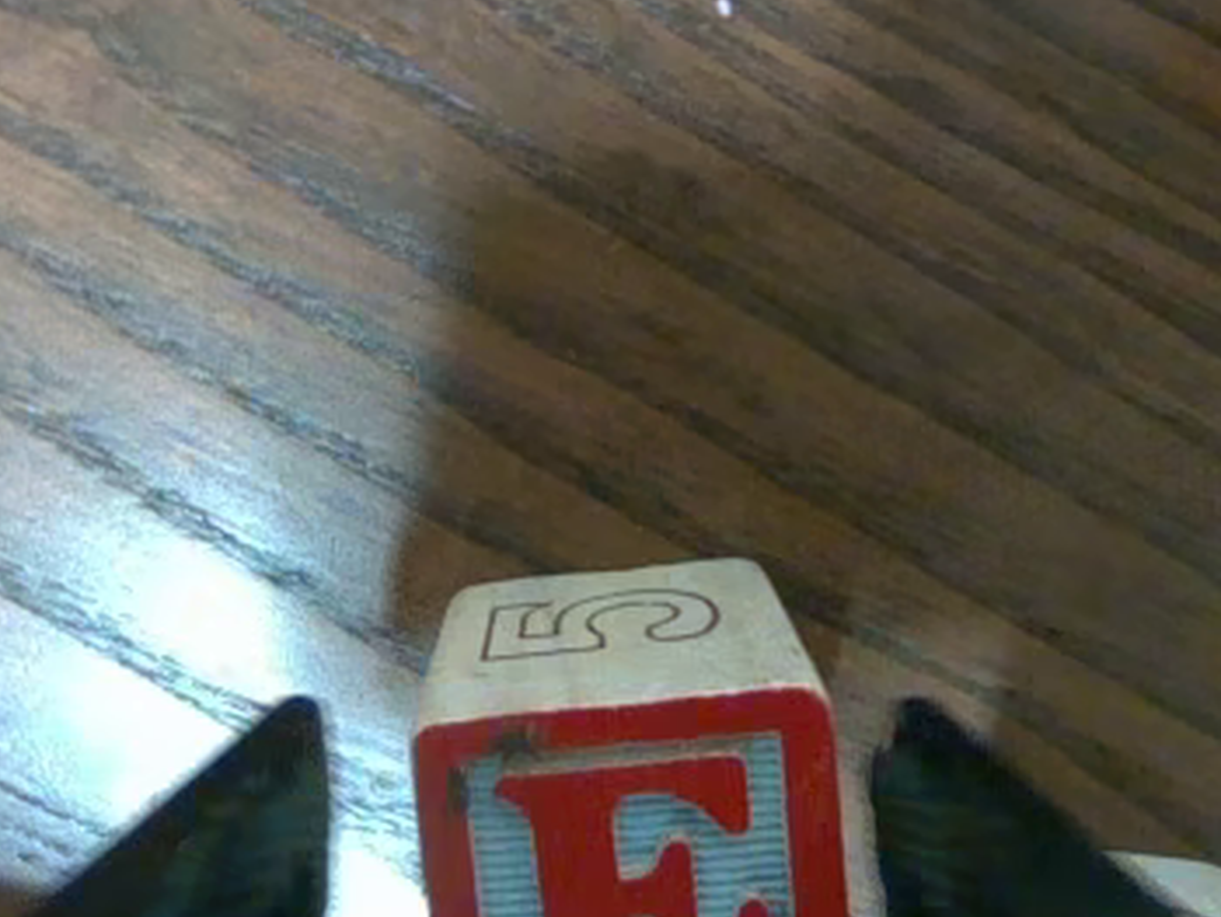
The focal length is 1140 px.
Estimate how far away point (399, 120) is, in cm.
10.3
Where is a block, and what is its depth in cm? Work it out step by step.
Location: (629, 803)
Endpoints: (420, 803), (834, 769)
Span in the image = √((834 - 420)² + (803 - 769)²) = 415 px
Real span ≈ 2.9 cm
Depth = focal length · real span / span in the image = 1140 · 2.9 / 415 = 8.0 cm
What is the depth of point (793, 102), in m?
0.103
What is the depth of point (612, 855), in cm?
7.9
